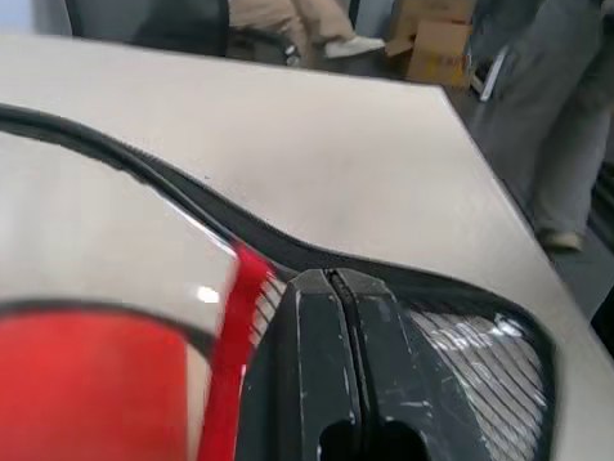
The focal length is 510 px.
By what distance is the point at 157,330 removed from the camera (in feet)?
0.783

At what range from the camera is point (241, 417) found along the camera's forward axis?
0.063 meters

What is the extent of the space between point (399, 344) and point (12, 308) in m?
0.241

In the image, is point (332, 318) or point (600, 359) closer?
point (332, 318)

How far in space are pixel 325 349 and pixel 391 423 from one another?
0.013 metres

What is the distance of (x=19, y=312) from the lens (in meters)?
0.245

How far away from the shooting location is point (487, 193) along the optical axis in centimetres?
45.4

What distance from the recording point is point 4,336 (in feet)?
0.761

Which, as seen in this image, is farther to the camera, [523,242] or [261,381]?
[523,242]

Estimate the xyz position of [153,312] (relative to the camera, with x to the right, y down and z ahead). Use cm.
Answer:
(-7.6, 4.1, 24.8)

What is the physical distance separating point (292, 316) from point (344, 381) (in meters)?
0.014

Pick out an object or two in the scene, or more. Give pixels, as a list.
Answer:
- black zip edging [184,196]

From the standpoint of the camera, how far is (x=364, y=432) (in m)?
0.061

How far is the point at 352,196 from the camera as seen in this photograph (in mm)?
419

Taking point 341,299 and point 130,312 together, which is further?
point 130,312

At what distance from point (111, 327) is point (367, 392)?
20.5 centimetres

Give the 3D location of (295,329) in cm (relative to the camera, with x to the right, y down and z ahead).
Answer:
(-0.2, 1.4, 7.1)

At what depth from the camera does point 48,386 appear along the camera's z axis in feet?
0.711
